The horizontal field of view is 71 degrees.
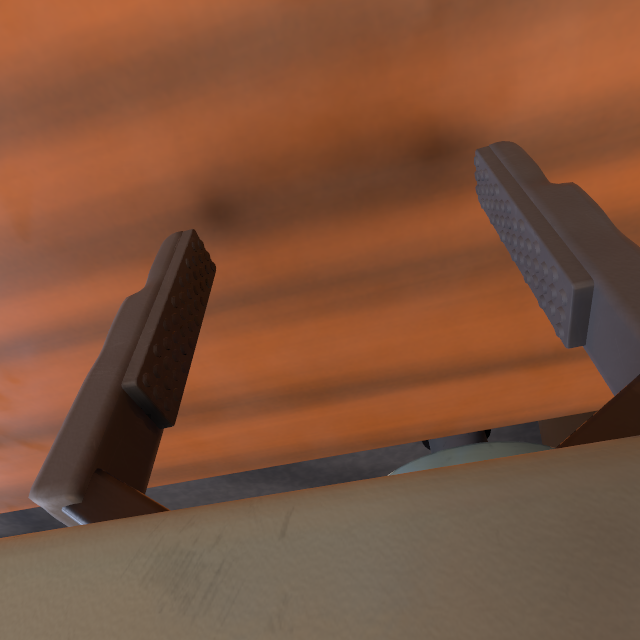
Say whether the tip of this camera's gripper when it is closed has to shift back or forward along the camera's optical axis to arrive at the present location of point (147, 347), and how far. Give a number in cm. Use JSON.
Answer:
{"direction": "back", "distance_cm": 3.5}

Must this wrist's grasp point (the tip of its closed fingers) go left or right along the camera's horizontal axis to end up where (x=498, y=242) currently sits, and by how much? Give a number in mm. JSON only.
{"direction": "right", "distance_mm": 62}

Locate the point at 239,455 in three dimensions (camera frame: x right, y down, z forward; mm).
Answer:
(-47, 78, 260)

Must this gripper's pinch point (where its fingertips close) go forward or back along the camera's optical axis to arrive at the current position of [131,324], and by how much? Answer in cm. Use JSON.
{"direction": "back", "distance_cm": 2.9}

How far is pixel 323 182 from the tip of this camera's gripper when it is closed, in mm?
24

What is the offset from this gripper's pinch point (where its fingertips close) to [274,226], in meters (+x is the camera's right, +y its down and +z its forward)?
(-0.020, -0.003, 0.030)

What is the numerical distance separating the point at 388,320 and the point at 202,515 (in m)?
0.153

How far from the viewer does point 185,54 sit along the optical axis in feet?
0.408

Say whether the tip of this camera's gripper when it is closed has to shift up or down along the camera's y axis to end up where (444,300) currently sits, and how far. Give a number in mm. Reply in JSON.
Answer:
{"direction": "down", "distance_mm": 23}

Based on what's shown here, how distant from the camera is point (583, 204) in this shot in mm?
88

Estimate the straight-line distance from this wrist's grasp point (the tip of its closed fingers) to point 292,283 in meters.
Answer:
0.052

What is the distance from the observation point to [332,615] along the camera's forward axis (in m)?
0.035

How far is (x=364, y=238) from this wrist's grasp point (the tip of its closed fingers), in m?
0.036

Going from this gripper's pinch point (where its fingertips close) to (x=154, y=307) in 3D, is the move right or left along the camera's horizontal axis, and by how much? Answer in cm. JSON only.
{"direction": "left", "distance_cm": 4.3}

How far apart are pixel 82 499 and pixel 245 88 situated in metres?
0.113

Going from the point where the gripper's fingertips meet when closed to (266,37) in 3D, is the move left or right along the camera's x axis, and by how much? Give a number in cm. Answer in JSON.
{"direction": "left", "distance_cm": 1.9}

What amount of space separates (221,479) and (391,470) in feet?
2.712

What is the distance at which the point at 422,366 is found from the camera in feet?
0.694

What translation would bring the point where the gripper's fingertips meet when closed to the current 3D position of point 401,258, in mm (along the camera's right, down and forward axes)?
(27, 8, 40)

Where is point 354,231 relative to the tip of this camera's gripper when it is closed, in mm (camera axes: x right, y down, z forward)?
(8, -1, 31)
